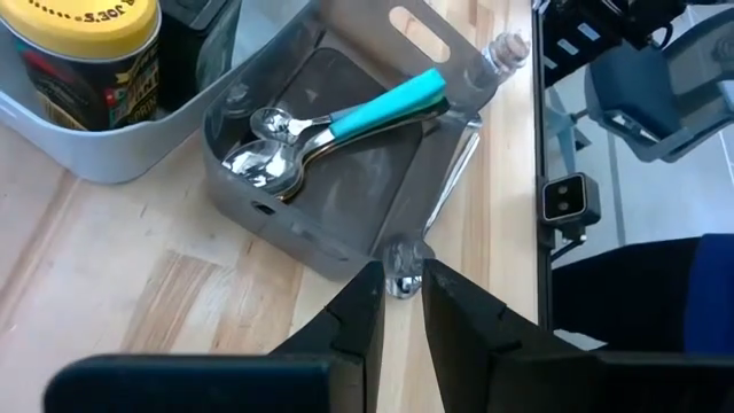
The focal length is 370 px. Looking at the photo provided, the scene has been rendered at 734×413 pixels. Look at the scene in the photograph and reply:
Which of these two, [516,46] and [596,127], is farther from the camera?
[596,127]

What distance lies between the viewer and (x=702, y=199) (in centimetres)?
260.6

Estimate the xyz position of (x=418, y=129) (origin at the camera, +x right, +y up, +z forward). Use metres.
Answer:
(0.042, 0.072, 0.330)

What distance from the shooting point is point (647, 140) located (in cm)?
146.3

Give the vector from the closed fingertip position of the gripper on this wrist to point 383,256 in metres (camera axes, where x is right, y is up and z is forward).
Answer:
(0.000, -0.015, 0.162)

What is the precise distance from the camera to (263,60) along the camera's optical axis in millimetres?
217

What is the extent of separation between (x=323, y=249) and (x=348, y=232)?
63 millimetres

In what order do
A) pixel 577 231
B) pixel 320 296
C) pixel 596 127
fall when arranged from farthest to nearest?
pixel 596 127 > pixel 577 231 > pixel 320 296

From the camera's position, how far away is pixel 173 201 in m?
0.22

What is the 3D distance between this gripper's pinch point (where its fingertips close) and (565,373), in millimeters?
70

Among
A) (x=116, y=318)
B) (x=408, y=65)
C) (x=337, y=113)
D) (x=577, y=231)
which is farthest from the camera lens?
(x=577, y=231)

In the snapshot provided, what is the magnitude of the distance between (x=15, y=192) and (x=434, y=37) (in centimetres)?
36.0

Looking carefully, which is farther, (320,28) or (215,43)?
(320,28)

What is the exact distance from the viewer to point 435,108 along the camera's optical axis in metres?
0.28

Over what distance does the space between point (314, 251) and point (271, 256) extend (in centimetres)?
3.5

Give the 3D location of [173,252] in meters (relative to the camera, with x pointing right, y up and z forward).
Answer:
(-0.113, -0.024, 0.212)

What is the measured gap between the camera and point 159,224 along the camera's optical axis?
0.21 m

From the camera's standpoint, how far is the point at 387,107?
25.7cm

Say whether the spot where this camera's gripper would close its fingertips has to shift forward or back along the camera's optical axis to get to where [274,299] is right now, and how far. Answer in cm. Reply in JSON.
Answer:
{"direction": "forward", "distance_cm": 12.2}

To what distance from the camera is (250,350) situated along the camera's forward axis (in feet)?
0.71

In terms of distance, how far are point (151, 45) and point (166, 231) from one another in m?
0.11

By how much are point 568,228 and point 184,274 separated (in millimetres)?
332

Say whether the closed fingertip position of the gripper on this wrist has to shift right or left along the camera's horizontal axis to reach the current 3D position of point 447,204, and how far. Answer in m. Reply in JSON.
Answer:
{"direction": "right", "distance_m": 0.058}

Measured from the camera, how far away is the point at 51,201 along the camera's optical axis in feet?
0.63

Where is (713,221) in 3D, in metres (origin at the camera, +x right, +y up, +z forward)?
(2.424, -0.082, 2.594)

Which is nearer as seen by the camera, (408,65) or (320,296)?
(320,296)

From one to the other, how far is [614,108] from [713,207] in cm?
208.5
